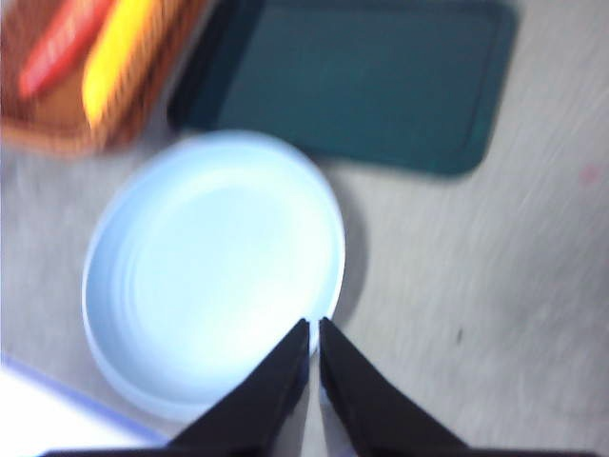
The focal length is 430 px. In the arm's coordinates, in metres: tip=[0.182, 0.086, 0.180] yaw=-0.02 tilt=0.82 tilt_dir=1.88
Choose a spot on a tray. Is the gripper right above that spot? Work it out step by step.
Tray: pixel (362, 86)
Where the gripper would land: (396, 371)
Offset right in the image ≈ -0.011 m
Offset up in the image ≈ 0.209 m
Image right, in the arm's axes = (cos(yaw), sin(yaw)) = (cos(-0.02), sin(-0.02)) = (1.000, -0.020)
Image up, in the arm's axes = (-sin(yaw), cos(yaw)) = (0.020, 1.000)
Move = offset right * image right + offset up * image up = -0.011 * (1.000, -0.020) + 0.209 * (0.020, 1.000) = (-0.007, 0.209) m
Goal = tip + move = (0.182, 0.086) + (-0.007, 0.209) = (0.175, 0.295) m
Distance to move = sqrt((-0.007)^2 + 0.209^2) = 0.209 m
Lined up (within 0.02 m)? 0.209 >= 0.02, so no
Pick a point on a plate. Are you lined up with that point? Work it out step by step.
Plate: pixel (214, 271)
Where the gripper would land: (396, 371)
Offset right in the image ≈ -0.127 m
Offset up in the image ≈ 0.070 m
Image right, in the arm's axes = (cos(yaw), sin(yaw)) = (cos(-0.02), sin(-0.02)) = (1.000, -0.020)
Image up, in the arm's axes = (-sin(yaw), cos(yaw)) = (0.020, 1.000)
Move = offset right * image right + offset up * image up = -0.127 * (1.000, -0.020) + 0.070 * (0.020, 1.000) = (-0.126, 0.073) m
Goal = tip + move = (0.182, 0.086) + (-0.126, 0.073) = (0.056, 0.159) m
Distance to move = sqrt((-0.126)^2 + 0.073^2) = 0.146 m
Lined up (within 0.02 m)? 0.146 >= 0.02, so no
